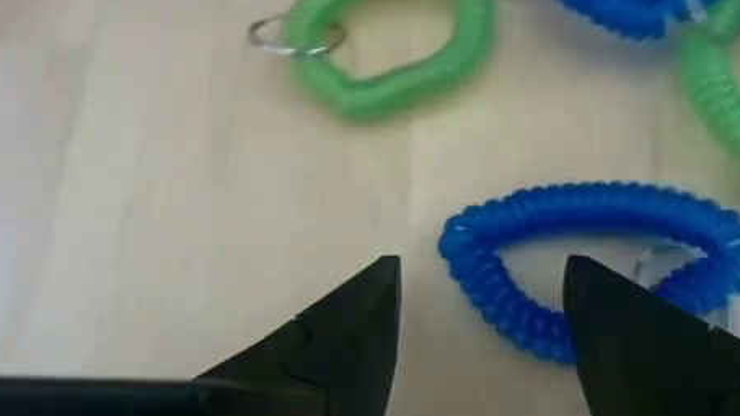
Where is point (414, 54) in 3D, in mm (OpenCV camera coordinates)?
(12, -40, 136)

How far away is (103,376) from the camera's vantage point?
12.7 centimetres

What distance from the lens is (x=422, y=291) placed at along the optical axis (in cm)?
11.7

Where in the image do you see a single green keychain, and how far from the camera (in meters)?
(390, 30), 0.139 meters

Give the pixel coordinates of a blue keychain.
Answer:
(600, 260)

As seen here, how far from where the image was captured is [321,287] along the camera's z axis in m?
0.12

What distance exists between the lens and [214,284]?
12.8cm

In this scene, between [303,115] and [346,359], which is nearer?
[346,359]

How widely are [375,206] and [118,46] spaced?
9.1 cm

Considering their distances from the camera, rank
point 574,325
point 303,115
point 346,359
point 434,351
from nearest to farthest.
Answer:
point 346,359
point 574,325
point 434,351
point 303,115

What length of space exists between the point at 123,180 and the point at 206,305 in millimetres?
42

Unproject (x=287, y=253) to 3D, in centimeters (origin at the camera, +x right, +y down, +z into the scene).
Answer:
(-1.9, 1.1, 12.7)

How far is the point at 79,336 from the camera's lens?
13.2cm

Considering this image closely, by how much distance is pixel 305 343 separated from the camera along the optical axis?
69 mm

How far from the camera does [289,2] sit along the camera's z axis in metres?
0.15

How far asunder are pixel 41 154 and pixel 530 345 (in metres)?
0.14

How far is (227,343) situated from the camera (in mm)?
123

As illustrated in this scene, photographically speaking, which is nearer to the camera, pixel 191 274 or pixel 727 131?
pixel 727 131

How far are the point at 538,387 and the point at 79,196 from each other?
0.400 ft
